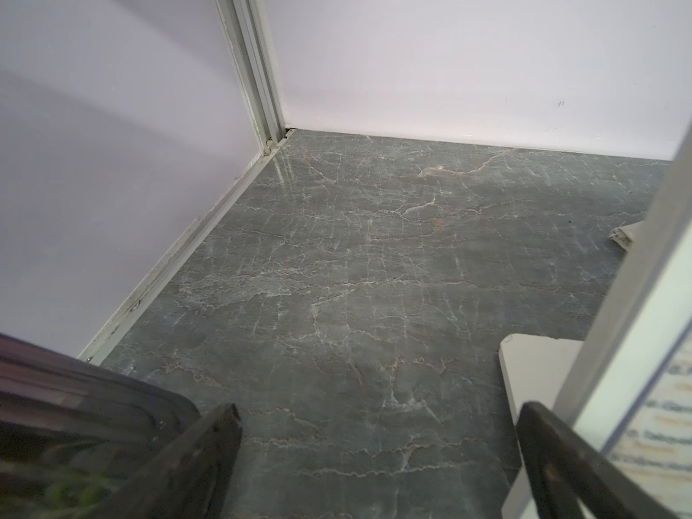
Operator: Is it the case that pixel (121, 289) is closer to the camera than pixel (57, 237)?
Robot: nope
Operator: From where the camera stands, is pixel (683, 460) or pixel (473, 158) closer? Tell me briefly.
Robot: That's pixel (683, 460).
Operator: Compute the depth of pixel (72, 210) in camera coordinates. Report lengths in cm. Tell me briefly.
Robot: I'd say 25 cm.
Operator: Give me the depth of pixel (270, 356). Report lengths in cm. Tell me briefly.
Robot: 21 cm from the camera.
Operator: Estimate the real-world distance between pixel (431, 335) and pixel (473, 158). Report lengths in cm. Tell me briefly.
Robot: ~24 cm
